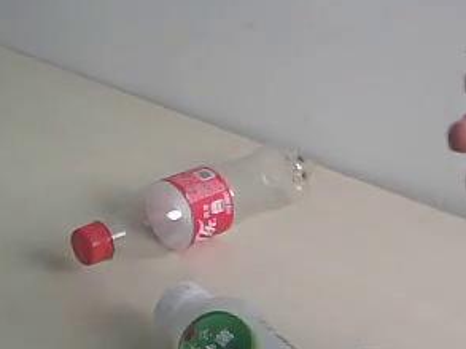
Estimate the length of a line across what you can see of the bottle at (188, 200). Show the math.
True span: about 5.7 cm
Opposite edges: (177, 174), (205, 238)
Span in the image = sqrt((205 - 177)^2 + (238 - 174)^2) = 70 px
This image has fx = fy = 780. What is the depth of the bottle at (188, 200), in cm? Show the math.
Distance = focal length * true span / span in the image = 780 * 5.7 / 70 = 63.5 cm
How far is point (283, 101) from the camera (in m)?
0.826
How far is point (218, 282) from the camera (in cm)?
63.1
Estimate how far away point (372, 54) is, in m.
0.758
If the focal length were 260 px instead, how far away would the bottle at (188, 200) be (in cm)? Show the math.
Distance = focal length * true span / span in the image = 260 * 5.7 / 70 = 21.2 cm
